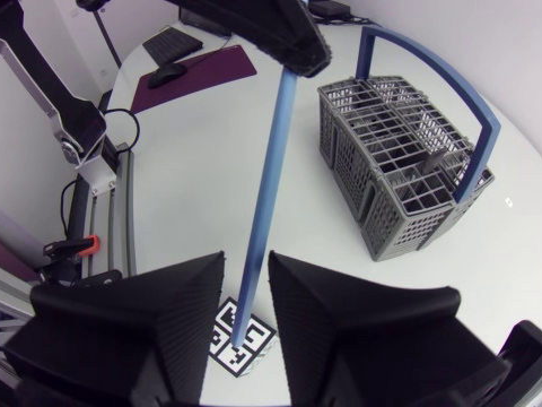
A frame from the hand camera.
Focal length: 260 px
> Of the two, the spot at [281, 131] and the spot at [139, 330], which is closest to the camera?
The spot at [139, 330]
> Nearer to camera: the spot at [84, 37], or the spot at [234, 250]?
The spot at [234, 250]
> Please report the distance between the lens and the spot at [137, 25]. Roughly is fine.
184 cm
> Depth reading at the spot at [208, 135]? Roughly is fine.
47 cm
